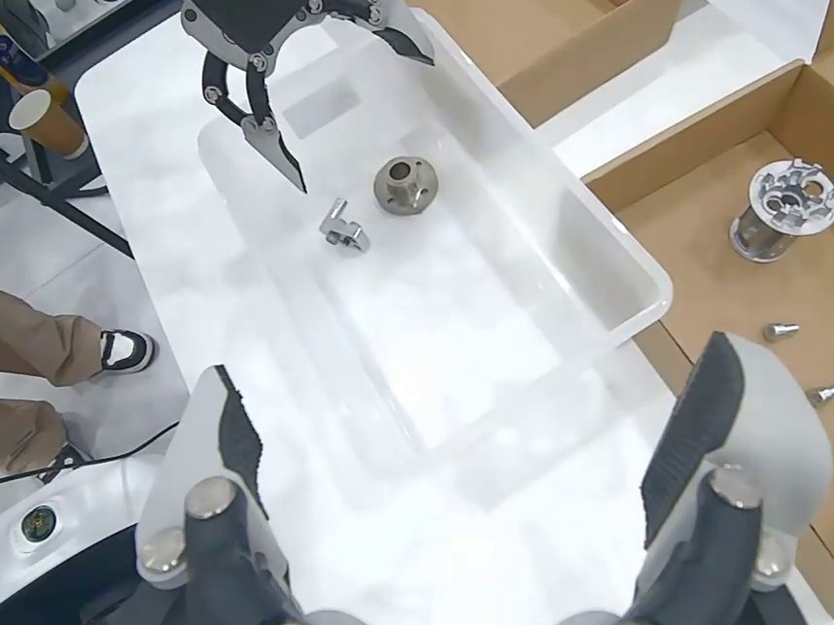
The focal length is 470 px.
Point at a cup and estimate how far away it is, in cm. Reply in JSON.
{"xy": [49, 122], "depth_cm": 69.6}
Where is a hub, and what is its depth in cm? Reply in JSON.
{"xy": [399, 186], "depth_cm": 38.7}
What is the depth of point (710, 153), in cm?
37.3
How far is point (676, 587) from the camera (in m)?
0.067
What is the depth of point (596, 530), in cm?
30.8
